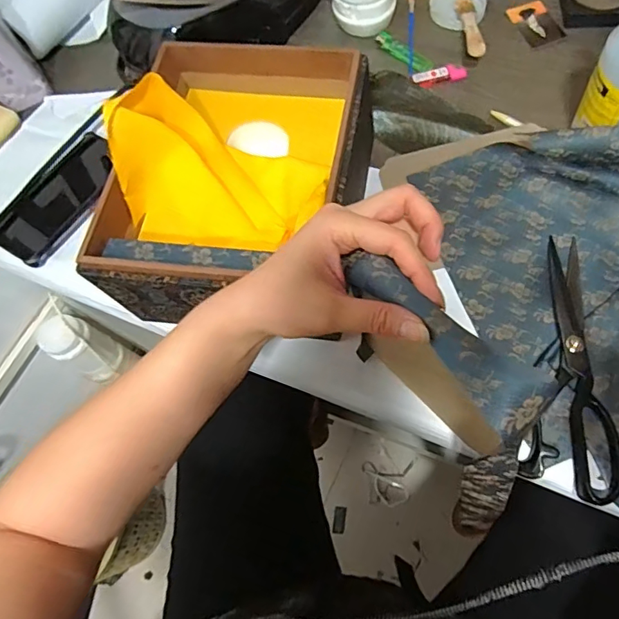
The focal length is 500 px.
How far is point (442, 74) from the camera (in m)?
0.596
